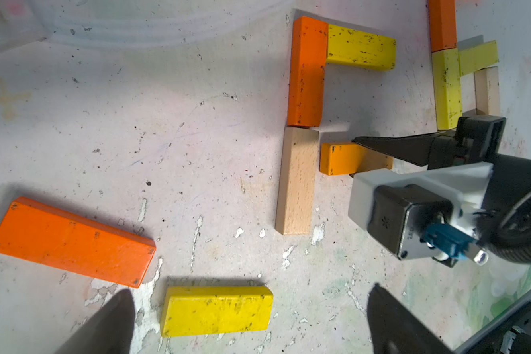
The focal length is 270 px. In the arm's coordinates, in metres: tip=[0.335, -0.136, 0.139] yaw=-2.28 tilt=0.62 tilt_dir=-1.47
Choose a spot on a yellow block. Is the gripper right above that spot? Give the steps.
Yellow block: at (201, 310)
Where the gripper would land: (180, 204)
Error right in the picture ≈ 0.013 m
Error up in the picture ≈ -0.076 m
Picture right, in the arm's axes = (cos(yaw), sin(yaw)) = (cos(-2.28), sin(-2.28)) = (-0.651, -0.759)
Picture up, in the arm's axes = (-sin(yaw), cos(yaw)) = (0.759, -0.651)
Move = error right × picture right + error up × picture up = 0.013 × (-0.651, -0.759) + (-0.076) × (0.759, -0.651) = (-0.066, 0.040) m
Target = tip + move = (0.335, -0.136) + (-0.066, 0.040) = (0.269, -0.096) m
Length of the move = √((-0.066)² + 0.040²) = 0.077 m
Lined up (within 0.02 m)? 0.077 ≥ 0.02, so no
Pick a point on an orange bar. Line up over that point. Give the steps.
Orange bar: at (45, 235)
Where the gripper would land: (180, 204)
Error right in the picture ≈ -0.083 m
Error up in the picture ≈ -0.006 m
Picture right, in the arm's axes = (cos(yaw), sin(yaw)) = (cos(-2.28), sin(-2.28)) = (-0.651, -0.759)
Picture up, in the arm's axes = (-sin(yaw), cos(yaw)) = (0.759, -0.651)
Move = error right × picture right + error up × picture up = -0.083 × (-0.651, -0.759) + (-0.006) × (0.759, -0.651) = (0.049, 0.067) m
Target = tip + move = (0.335, -0.136) + (0.049, 0.067) = (0.384, -0.069) m
Length of the move = √(0.049² + 0.067²) = 0.083 m
Lined up before moving (within 0.02 m)? 0.083 ≥ 0.02, so no
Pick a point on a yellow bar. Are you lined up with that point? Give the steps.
Yellow bar: at (446, 69)
Where the gripper would land: (180, 204)
Error right in the picture ≈ 0.305 m
Error up in the picture ≈ 0.117 m
Picture right, in the arm's axes = (cos(yaw), sin(yaw)) = (cos(-2.28), sin(-2.28)) = (-0.651, -0.759)
Picture up, in the arm's axes = (-sin(yaw), cos(yaw)) = (0.759, -0.651)
Move = error right × picture right + error up × picture up = 0.305 × (-0.651, -0.759) + 0.117 × (0.759, -0.651) = (-0.110, -0.308) m
Target = tip + move = (0.335, -0.136) + (-0.110, -0.308) = (0.225, -0.444) m
Length of the move = √((-0.110)² + (-0.308)²) = 0.327 m
Lined up (within 0.02 m)? 0.327 ≥ 0.02, so no
